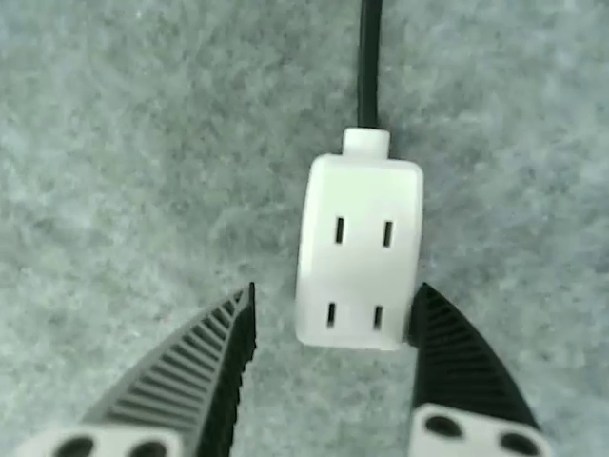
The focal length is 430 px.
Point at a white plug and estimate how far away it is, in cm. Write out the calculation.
Pixel: (363, 214)
Endpoints: (350, 347), (371, 129)
Span in the image = √((371 − 350)² + (347 − 129)²) = 219 px
Physical span ≈ 5.3 cm
Depth = focal length × physical span ÷ span in the image = 430 × 5.3 ÷ 219 = 10.4 cm
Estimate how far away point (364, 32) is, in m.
0.101
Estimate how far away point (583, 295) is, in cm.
11.7
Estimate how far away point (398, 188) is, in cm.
10.1
